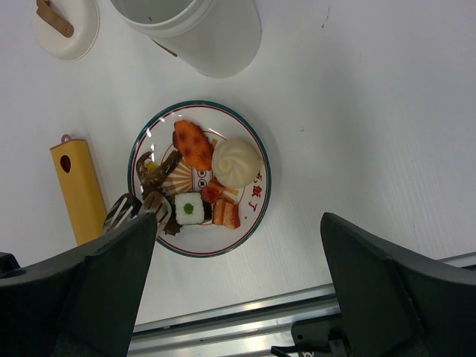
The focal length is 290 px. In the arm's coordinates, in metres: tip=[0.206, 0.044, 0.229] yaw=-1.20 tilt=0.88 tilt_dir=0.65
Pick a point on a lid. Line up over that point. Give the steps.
Lid: pixel (65, 25)
Going straight down, the gripper lands at: (295, 191)
Offset right in the picture: about -0.316 m
Offset up in the picture: about 0.232 m
Picture right, in the arm's axes = (cos(yaw), sin(yaw)) = (cos(-1.20), sin(-1.20)) = (0.362, -0.932)
Picture up, in the arm's axes = (-sin(yaw), cos(yaw)) = (0.932, 0.362)
Move = offset right * picture right + offset up * picture up = -0.316 * (0.362, -0.932) + 0.232 * (0.932, 0.362) = (0.102, 0.378) m
Goal = tip + move = (0.206, 0.044) + (0.102, 0.378) = (0.308, 0.422) m
Distance to move = sqrt(0.102^2 + 0.378^2) = 0.392 m
Lined up before the move (within 0.02 m)? 0.392 >= 0.02, so no
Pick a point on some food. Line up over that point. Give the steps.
Food: pixel (235, 161)
Going straight down, the gripper lands at: (295, 191)
Offset right in the picture: about -0.060 m
Offset up in the picture: about 0.035 m
Picture right, in the arm's axes = (cos(yaw), sin(yaw)) = (cos(-1.20), sin(-1.20)) = (0.362, -0.932)
Picture up, in the arm's axes = (-sin(yaw), cos(yaw)) = (0.932, 0.362)
Move = offset right * picture right + offset up * picture up = -0.060 * (0.362, -0.932) + 0.035 * (0.932, 0.362) = (0.011, 0.069) m
Goal = tip + move = (0.206, 0.044) + (0.011, 0.069) = (0.217, 0.113) m
Distance to move = sqrt(0.011^2 + 0.069^2) = 0.070 m
Lined up before the move (within 0.02 m)? 0.070 >= 0.02, so no
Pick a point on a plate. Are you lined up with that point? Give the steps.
Plate: pixel (207, 239)
Going straight down, the gripper lands at: (295, 191)
Offset right in the picture: about -0.112 m
Offset up in the picture: about -0.064 m
Picture right, in the arm's axes = (cos(yaw), sin(yaw)) = (cos(-1.20), sin(-1.20)) = (0.362, -0.932)
Picture up, in the arm's axes = (-sin(yaw), cos(yaw)) = (0.932, 0.362)
Move = offset right * picture right + offset up * picture up = -0.112 * (0.362, -0.932) + (-0.064) * (0.932, 0.362) = (-0.100, 0.081) m
Goal = tip + move = (0.206, 0.044) + (-0.100, 0.081) = (0.106, 0.125) m
Distance to move = sqrt((-0.100)^2 + 0.081^2) = 0.129 m
Lined up (within 0.02 m)? 0.129 >= 0.02, so no
